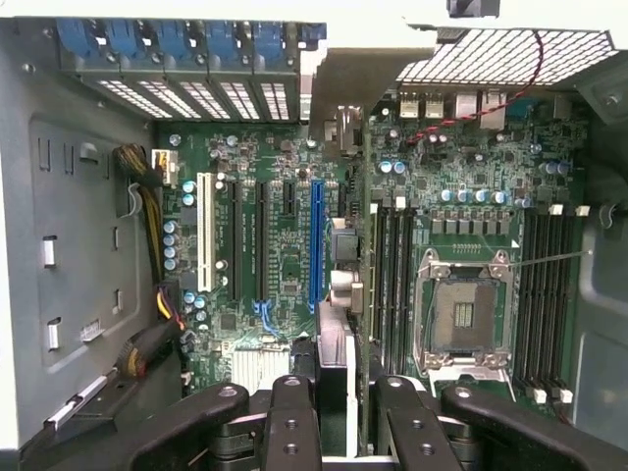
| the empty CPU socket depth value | 30.2cm. |
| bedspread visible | No. |
